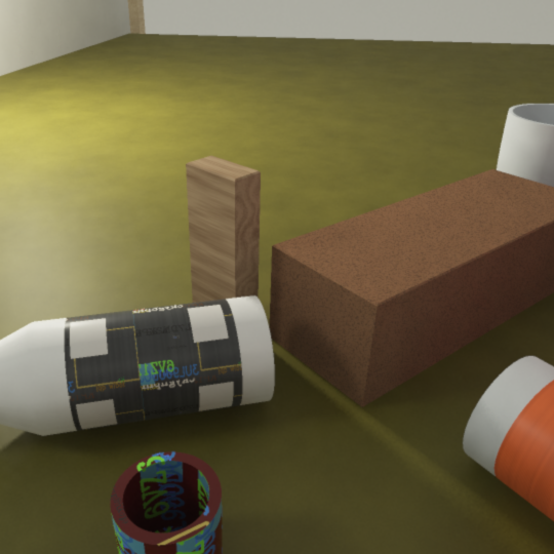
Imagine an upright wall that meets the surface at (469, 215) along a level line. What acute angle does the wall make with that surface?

around 90°

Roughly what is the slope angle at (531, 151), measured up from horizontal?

around 89°

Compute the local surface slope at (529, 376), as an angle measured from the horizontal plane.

around 9°

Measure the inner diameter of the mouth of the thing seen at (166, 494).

around 0.029 metres

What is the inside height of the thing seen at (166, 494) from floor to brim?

around 0.036 metres

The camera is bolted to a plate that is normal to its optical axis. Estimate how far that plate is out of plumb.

around 30°

